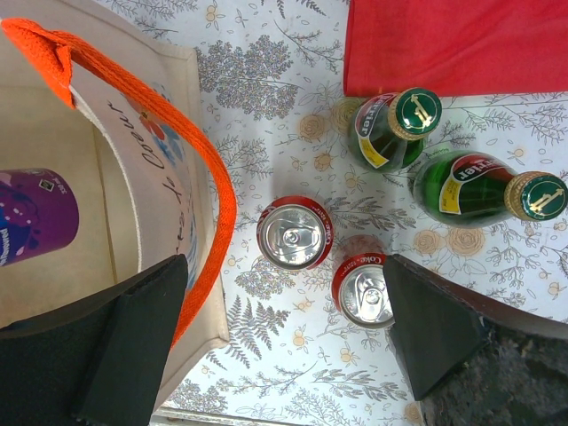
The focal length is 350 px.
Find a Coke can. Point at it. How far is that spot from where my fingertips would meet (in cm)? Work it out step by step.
Where the fingertips would meet: pixel (285, 260), depth ≈ 14.9 cm
Coke can: pixel (295, 228), depth ≈ 27.8 cm
Forward = object depth - fingertip depth = 27.8 - 14.9 = 12.9 cm
Right of the fingertips ≈ 0.7 cm
Down from the fingertips ≈ -0.9 cm
Distance = √(forward² + right² + down²) = √(12.9² + 0.7² + (-0.9)²) = 13.0 cm
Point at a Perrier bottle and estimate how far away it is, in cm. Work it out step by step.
Pixel: (468, 190)
Edges: (490, 155), (490, 224)
Size in the image = 224 - 155 = 69 px
True size ≈ 5.1 cm
Distance = focal length · true size / size in the image = 350 · 5.1 / 69 = 25.9 cm
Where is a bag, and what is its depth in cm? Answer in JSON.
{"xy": [137, 179], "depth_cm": 17.1}
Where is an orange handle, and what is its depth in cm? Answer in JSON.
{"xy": [50, 51], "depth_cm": 14.9}
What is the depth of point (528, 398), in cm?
6.3
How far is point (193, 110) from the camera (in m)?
0.392
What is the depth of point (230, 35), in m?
0.380
